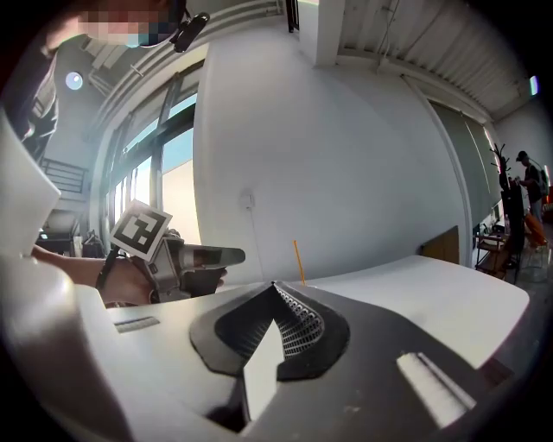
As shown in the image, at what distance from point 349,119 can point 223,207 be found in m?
1.060

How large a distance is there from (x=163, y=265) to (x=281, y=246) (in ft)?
2.182

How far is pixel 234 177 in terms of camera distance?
80.8 centimetres

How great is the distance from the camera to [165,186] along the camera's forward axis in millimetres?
1286

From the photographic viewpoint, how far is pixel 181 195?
1.219 metres

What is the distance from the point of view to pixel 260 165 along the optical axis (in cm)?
78.5

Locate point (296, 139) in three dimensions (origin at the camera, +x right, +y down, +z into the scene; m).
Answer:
(0.125, -0.511, 0.755)

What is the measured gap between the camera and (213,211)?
0.825 meters

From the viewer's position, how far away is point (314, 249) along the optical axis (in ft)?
2.392

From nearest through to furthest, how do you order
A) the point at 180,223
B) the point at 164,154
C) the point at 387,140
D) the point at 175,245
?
the point at 175,245, the point at 387,140, the point at 180,223, the point at 164,154

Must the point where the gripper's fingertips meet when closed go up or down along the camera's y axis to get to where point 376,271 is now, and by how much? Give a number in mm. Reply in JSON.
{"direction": "down", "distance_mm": 199}

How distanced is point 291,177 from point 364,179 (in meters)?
0.449

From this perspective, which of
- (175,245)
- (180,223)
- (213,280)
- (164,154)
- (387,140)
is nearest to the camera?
(175,245)

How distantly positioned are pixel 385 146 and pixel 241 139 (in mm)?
1003

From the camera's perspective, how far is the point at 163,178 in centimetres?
130.1

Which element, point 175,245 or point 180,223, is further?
point 180,223

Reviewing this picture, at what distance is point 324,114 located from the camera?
733 millimetres

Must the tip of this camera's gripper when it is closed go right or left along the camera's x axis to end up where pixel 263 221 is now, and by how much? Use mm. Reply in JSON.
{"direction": "left", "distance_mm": 77}

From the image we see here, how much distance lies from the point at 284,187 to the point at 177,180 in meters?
1.294

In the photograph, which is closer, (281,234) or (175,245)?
(175,245)

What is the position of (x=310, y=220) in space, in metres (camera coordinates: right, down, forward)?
(0.192, 0.007, 0.737)

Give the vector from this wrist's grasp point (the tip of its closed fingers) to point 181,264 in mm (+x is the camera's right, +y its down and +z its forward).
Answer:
(-120, 7, 38)

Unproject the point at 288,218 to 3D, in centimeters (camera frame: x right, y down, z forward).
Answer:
(6.4, -0.3, 75.6)

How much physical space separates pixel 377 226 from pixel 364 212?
0.400 ft

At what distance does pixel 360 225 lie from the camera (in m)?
0.693

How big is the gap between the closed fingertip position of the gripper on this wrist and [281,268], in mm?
693

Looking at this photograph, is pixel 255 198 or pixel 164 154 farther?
pixel 164 154
